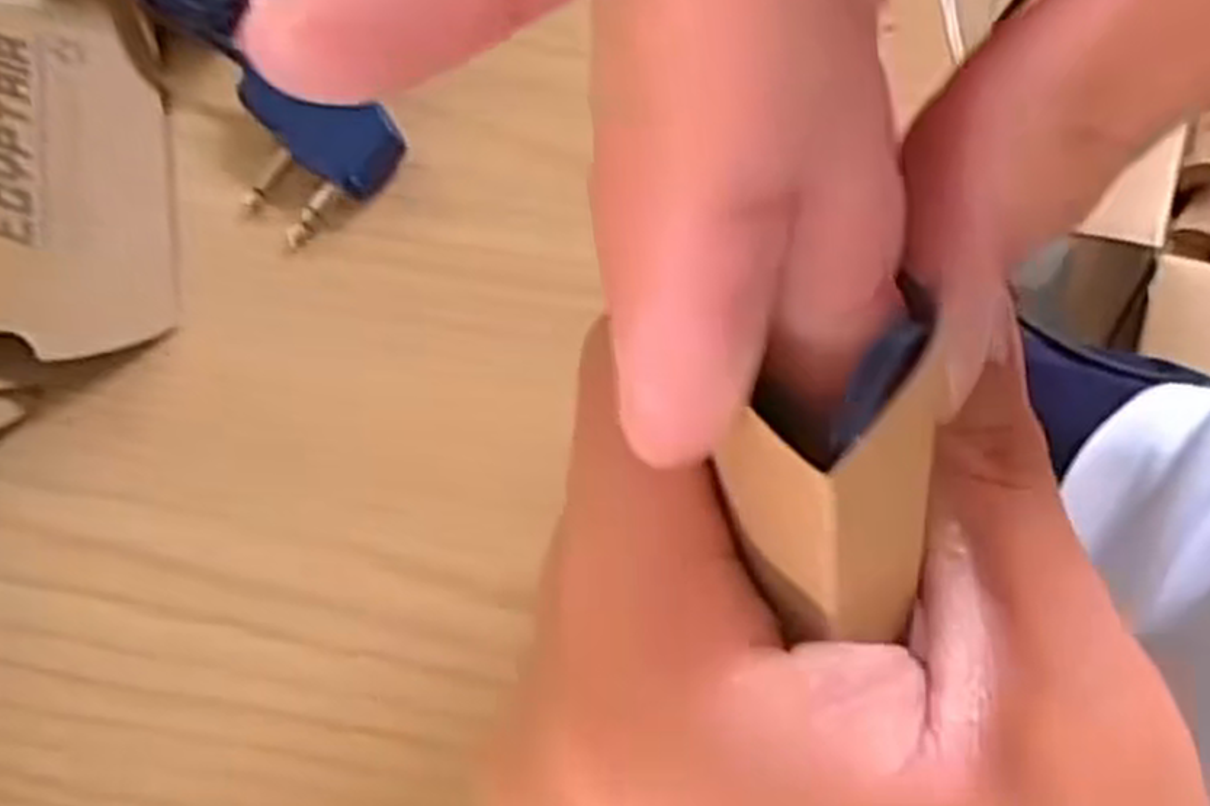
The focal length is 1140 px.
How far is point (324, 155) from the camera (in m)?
0.224
